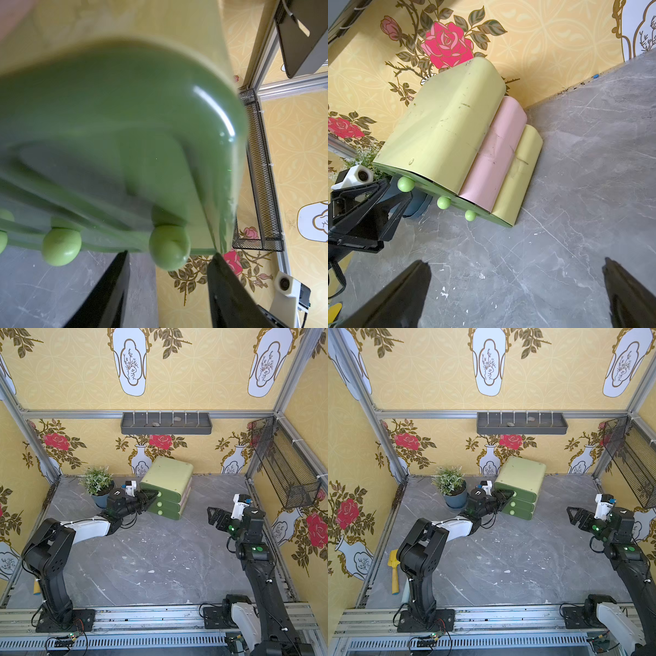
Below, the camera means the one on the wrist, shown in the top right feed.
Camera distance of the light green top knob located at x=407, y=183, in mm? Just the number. 299
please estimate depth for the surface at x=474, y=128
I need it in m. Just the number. 0.276
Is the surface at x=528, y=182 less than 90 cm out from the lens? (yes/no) yes
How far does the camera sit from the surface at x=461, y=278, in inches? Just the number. 15.3
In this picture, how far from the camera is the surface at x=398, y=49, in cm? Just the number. 49.8
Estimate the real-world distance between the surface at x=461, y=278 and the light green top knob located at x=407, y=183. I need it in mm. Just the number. 223
